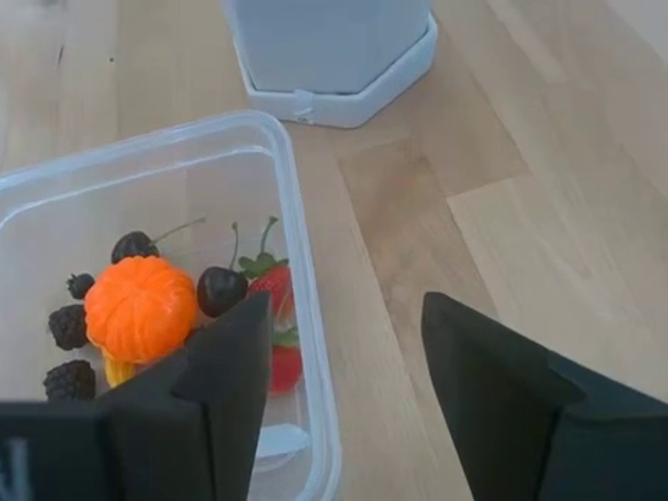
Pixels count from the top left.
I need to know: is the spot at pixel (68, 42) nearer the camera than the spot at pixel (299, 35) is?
no
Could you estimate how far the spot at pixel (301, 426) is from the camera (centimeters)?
19.8cm
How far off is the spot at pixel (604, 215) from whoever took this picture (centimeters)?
22.5cm
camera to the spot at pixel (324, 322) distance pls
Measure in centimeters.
22.2cm
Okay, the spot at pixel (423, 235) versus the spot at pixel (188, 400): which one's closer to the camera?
the spot at pixel (188, 400)
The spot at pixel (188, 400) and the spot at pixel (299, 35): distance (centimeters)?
20.8cm
